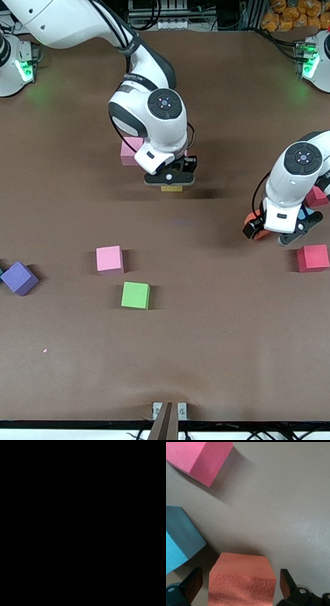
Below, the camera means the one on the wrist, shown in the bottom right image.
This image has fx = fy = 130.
Query: How far away is the orange block at (242, 580) from the hand's fingertips in cm? Use a full sentence.
Result: The orange block at (242, 580) lies roughly 5.0 cm from the fingertips.
